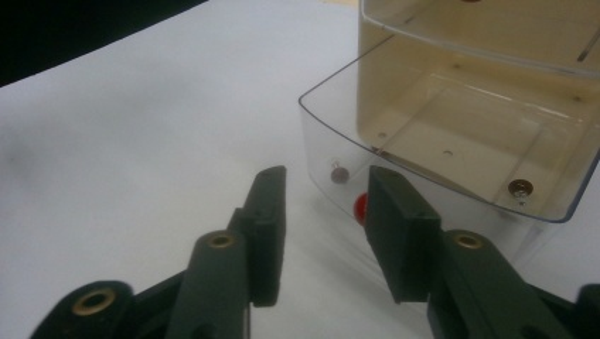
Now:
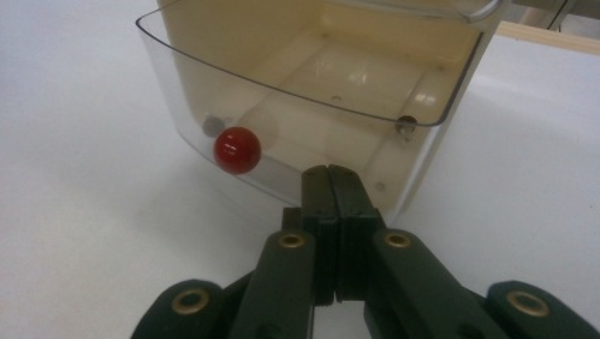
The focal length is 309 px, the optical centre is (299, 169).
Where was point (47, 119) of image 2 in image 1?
[238, 127]
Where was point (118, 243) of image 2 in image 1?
[302, 220]
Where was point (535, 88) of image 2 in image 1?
out of view
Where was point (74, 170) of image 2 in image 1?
[263, 165]
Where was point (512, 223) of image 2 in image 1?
out of view
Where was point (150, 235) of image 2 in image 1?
[325, 217]
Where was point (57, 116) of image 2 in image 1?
[244, 125]
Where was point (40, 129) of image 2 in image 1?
[235, 134]
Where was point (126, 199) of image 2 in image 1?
[303, 190]
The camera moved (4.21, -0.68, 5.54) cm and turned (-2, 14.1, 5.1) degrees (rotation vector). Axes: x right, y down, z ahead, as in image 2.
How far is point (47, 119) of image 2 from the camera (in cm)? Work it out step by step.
Match in image 1: (238, 127)
Lens distortion: small
With the camera's turn undone = (238, 127) rotated by (2, -14.1, -5.1) degrees = (148, 122)
Disparity in x = 148 − 47 = 101 px
Pixels from centre = 148 − 299 = -151 px
Depth = (focal length × move right − pixels from centre × move ahead) / disparity = (309 × 4.21 − (-151) × 5.54) / 101 = (1300.89 − (-836.54)) / 101 = 2137.43 / 101 = 21.2 cm
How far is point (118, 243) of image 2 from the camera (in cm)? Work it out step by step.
Match in image 1: (302, 220)
Lens distortion: small
With the camera's turn undone = (302, 220) rotated by (2, -14.1, -5.1) degrees = (229, 213)
Disparity in x = 229 − 118 = 111 px
Pixels from centre = 229 − 299 = -70 px
Depth = (focal length × move right − pixels from centre × move ahead) / disparity = (309 × 4.21 − (-70) × 5.54) / 111 = (1300.89 − (-387.8)) / 111 = 1688.69 / 111 = 15.2 cm
